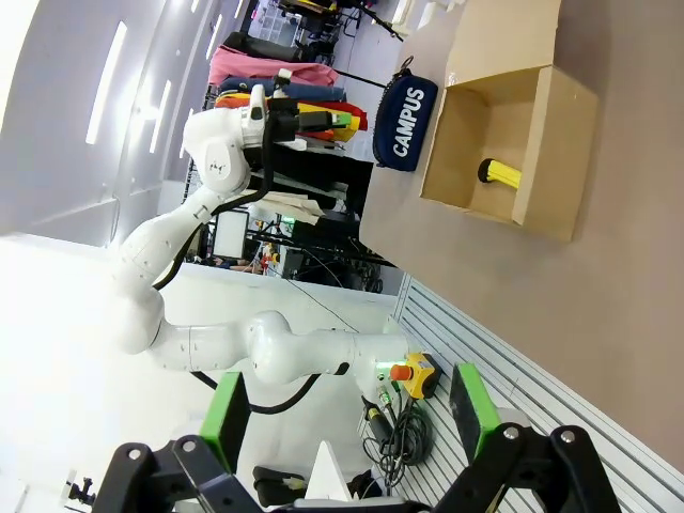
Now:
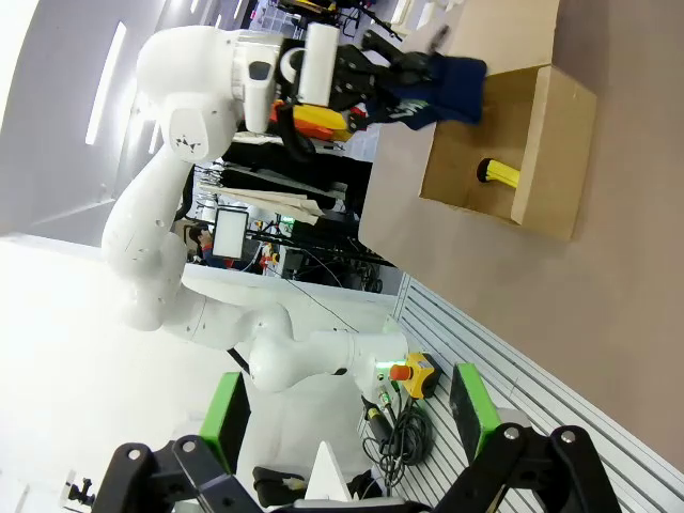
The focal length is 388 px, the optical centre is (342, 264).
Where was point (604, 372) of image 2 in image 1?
[604, 372]
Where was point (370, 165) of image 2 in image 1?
[371, 165]
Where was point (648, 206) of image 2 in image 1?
[648, 207]
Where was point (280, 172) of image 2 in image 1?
[281, 172]
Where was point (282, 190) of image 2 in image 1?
[283, 190]
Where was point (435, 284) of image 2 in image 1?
[436, 285]
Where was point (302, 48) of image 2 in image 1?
moved
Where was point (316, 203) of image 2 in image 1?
[317, 203]
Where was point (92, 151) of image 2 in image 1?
[92, 150]
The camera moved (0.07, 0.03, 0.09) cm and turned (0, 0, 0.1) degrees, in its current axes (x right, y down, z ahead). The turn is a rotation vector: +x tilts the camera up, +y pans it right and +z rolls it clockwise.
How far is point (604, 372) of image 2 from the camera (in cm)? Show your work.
In image 1: (604, 372)
Lens distortion: too large to triangulate
Depth by eye: about 31.4 cm
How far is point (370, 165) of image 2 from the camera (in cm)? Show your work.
In image 1: (371, 165)
Lens distortion: small
With the camera's turn undone = (371, 165) rotated by (0, 0, -0.1) degrees = (371, 165)
Parallax in x = 371 - 370 = 1 px, too small to triangulate
Depth by eye: about 210.7 cm
